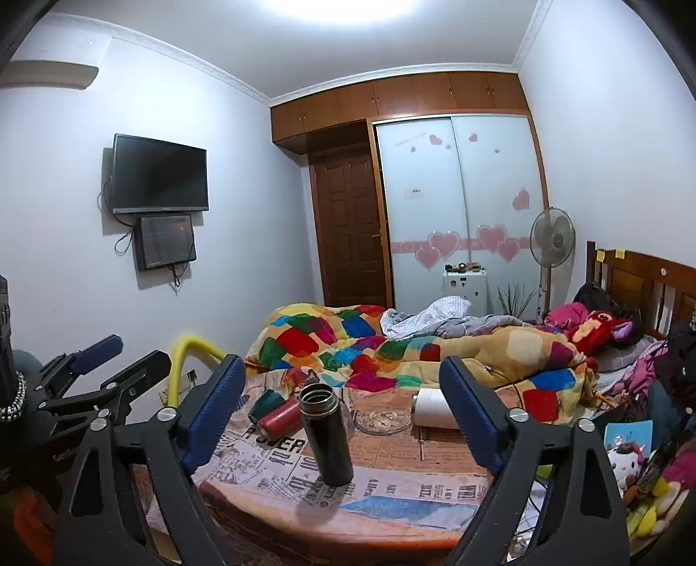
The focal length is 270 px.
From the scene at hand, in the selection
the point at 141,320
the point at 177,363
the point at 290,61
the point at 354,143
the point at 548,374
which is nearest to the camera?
the point at 548,374

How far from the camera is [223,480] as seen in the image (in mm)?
401

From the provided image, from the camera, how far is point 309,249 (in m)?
3.26

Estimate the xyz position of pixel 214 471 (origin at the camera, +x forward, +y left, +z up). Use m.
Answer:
(0.425, 0.264, -0.387)

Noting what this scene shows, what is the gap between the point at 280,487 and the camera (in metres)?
0.39

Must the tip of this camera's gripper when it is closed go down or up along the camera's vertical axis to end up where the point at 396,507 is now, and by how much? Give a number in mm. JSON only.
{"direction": "down", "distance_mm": 320}

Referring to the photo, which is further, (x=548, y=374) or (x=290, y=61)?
(x=290, y=61)

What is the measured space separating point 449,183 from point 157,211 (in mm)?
2185

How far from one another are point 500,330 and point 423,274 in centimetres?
155.4

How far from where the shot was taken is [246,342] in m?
2.05

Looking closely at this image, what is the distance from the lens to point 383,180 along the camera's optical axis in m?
2.25

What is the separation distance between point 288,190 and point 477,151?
1.98 metres

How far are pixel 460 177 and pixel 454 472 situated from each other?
224.4cm

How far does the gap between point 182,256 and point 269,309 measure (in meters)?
1.13

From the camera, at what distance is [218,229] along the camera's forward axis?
5.850ft

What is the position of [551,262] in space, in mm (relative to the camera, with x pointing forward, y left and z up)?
(1464, -1500, 181)

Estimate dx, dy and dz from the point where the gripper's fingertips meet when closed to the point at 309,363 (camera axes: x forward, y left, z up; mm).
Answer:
(846, 111, -245)

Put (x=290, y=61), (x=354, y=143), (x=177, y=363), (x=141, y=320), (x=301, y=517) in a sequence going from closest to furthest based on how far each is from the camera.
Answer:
(x=301, y=517) < (x=141, y=320) < (x=177, y=363) < (x=290, y=61) < (x=354, y=143)

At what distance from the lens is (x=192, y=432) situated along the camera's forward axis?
6.9 cm

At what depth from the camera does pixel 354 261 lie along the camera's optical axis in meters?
3.16

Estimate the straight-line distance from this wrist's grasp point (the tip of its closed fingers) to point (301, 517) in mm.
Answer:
399

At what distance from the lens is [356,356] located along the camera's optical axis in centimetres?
103.6

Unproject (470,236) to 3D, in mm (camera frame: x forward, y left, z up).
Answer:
(2093, -1126, 448)

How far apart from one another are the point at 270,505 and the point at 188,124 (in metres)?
2.04

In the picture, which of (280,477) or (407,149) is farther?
(407,149)

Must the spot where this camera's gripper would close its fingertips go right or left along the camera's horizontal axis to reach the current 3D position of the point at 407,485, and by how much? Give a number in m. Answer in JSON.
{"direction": "right", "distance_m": 0.118}
